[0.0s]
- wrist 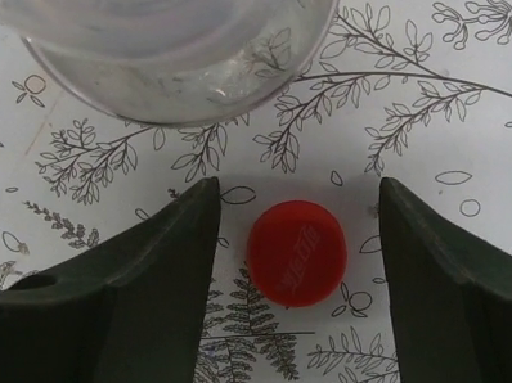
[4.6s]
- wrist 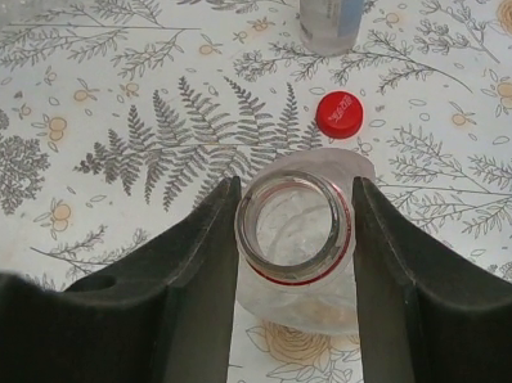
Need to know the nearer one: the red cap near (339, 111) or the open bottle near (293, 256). open bottle
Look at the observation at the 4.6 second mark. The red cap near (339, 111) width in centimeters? 3.0
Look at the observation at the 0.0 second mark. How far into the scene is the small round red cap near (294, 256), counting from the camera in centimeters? 14.6
